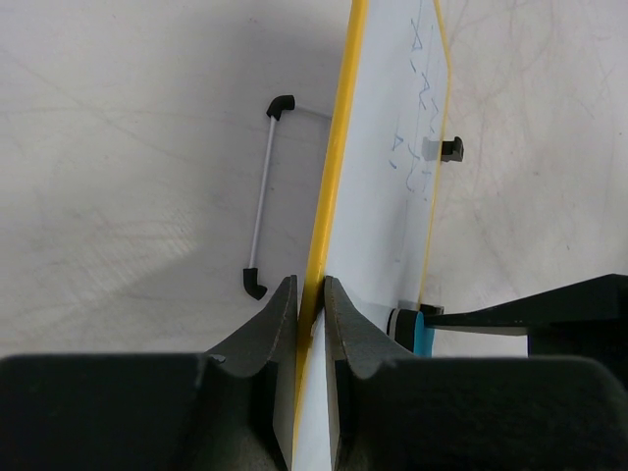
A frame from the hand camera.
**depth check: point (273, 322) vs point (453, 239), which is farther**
point (453, 239)

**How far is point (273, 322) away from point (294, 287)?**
1.4 inches

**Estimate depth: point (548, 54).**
16.9 inches

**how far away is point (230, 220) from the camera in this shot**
11.2 inches

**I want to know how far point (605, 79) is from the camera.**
18.5 inches

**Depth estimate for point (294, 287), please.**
5.2 inches

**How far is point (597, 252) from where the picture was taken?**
18.1 inches

